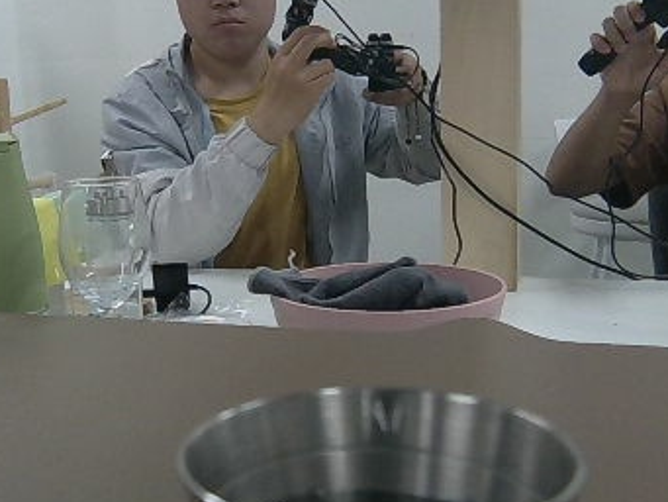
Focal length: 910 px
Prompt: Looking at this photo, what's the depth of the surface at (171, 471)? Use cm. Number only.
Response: 38.4

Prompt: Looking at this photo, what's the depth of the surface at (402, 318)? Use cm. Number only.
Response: 67.2

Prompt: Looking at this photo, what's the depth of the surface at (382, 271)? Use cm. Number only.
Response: 77.8

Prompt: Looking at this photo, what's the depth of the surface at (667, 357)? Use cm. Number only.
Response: 53.7

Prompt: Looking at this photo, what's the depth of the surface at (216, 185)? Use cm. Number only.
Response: 119.5

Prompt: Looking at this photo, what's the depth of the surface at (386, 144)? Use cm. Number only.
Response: 139.8

